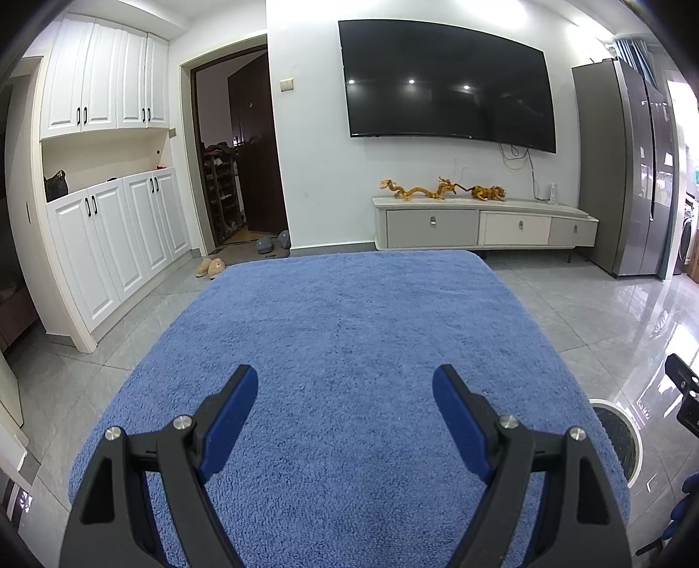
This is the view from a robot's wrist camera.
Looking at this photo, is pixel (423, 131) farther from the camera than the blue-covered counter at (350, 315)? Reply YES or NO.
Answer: YES
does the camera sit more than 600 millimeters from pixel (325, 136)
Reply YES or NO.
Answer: YES
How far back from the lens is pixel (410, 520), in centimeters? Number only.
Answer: 13.7
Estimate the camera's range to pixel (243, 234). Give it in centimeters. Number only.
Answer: 288.3
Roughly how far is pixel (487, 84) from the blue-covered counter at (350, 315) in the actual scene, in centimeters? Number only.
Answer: 189.8
